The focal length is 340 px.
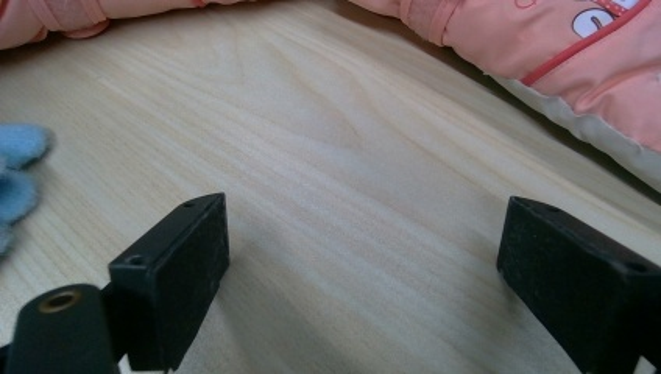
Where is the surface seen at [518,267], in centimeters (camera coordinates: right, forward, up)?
(4.6, 8.2, -2.0)

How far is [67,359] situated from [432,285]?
85 mm

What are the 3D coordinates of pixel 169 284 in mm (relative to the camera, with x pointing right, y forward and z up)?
(-28, 60, -17)

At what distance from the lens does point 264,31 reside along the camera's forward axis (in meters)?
0.155

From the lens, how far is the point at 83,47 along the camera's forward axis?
0.150 metres

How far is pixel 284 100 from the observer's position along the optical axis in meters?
0.135

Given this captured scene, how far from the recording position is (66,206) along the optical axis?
112 millimetres

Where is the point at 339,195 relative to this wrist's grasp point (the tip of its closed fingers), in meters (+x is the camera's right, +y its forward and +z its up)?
(-0.006, 0.001, 0.004)

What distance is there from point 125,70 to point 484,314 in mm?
163

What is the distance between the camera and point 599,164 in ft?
0.397

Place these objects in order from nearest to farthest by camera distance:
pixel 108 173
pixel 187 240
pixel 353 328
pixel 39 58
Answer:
pixel 187 240, pixel 353 328, pixel 108 173, pixel 39 58

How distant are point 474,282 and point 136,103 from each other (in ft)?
0.455

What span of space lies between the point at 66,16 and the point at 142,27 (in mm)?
29

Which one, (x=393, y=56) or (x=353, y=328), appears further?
(x=393, y=56)

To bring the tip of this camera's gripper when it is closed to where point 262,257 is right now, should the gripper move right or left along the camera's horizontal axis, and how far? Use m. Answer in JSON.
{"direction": "left", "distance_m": 0.029}

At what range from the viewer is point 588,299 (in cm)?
6.4

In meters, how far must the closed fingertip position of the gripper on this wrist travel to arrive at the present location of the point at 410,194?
0.019

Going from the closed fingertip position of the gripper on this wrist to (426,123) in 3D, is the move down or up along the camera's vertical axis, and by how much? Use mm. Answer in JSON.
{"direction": "up", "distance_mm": 31}

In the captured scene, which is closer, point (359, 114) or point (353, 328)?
point (353, 328)

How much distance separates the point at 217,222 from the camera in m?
0.080

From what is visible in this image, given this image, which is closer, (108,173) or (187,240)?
(187,240)

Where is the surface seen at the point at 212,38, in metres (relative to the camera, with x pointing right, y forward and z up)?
(-0.053, 0.153, 0.067)

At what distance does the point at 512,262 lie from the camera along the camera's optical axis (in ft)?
0.273

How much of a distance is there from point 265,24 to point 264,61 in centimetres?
2.6

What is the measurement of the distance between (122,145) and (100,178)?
0.014 m

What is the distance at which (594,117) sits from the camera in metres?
0.108

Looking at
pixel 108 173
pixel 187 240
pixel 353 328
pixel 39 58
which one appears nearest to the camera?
pixel 187 240
